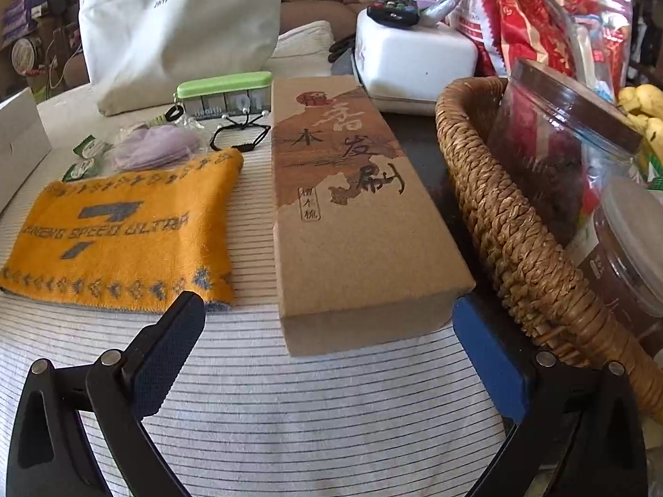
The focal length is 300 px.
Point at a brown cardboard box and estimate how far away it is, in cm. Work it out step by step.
Pixel: (354, 212)
Edges: (274, 218), (435, 207)
Size in the image = sqrt((435 - 274)^2 + (218 - 207)^2) = 161 px
True size: about 7.4 cm
Depth = focal length * true size / size in the image = 300 * 7.4 / 161 = 13.8 cm
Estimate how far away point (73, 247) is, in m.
0.16
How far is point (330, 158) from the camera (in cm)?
15.8
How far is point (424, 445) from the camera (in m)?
0.10
